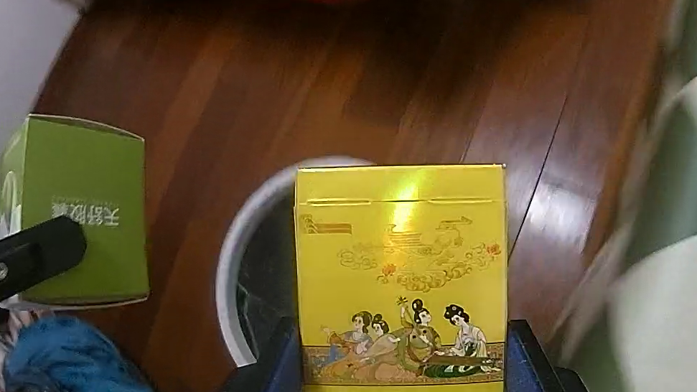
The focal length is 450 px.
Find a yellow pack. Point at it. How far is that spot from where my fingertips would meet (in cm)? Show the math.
Where the fingertips would meet: at (407, 336), depth ≈ 12.9 cm
Yellow pack: at (403, 318), depth ≈ 11.0 cm
Forward = object depth − fingertip depth = 11.0 − 12.9 = -1.9 cm
Right of the fingertips ≈ -0.1 cm
Down from the fingertips ≈ -1.0 cm
Distance = √(forward² + right² + down²) = √((-1.9)² + (-0.1)² + (-1.0)²) = 2.1 cm
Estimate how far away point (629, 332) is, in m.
0.173
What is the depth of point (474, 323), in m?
0.111
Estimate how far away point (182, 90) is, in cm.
96.4
